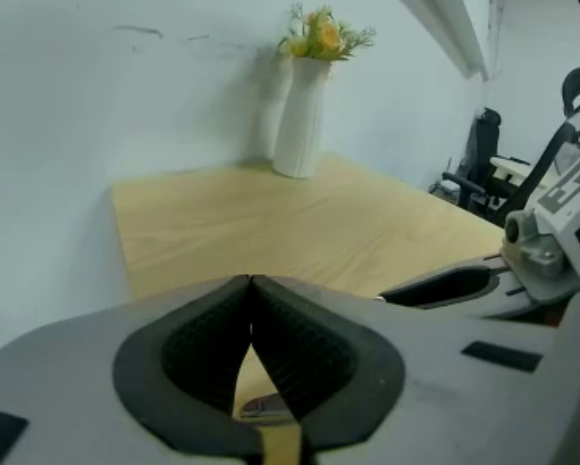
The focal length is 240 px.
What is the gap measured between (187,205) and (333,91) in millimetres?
512

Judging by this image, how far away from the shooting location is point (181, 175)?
0.412 metres

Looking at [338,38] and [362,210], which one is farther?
[362,210]

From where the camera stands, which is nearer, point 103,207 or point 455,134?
point 103,207

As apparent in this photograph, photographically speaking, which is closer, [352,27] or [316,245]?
[316,245]

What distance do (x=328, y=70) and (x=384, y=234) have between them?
316mm

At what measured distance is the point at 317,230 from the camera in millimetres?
366

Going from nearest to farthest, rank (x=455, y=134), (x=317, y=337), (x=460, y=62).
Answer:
(x=317, y=337)
(x=460, y=62)
(x=455, y=134)

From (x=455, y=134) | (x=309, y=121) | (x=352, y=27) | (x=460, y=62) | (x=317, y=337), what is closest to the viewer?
(x=317, y=337)

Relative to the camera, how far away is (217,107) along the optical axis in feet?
1.299

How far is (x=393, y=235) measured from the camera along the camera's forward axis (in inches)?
15.30

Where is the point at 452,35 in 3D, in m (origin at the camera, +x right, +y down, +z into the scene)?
(1.085, -1.106, 1.040)

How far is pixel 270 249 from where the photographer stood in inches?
12.41

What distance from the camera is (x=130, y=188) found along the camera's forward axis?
13.49 inches

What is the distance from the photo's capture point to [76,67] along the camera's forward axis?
0.199 meters

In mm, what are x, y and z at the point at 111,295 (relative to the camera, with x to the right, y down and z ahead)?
(-399, 172, 477)

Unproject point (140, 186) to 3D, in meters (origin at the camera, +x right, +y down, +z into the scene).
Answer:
(-0.254, -0.068, 0.353)

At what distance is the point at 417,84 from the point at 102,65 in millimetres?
1226

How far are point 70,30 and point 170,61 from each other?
166 millimetres

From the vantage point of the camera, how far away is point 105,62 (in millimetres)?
223

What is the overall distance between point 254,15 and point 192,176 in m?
0.344

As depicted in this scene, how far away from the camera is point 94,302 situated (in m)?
0.453

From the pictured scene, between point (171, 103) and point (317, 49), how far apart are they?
0.934ft
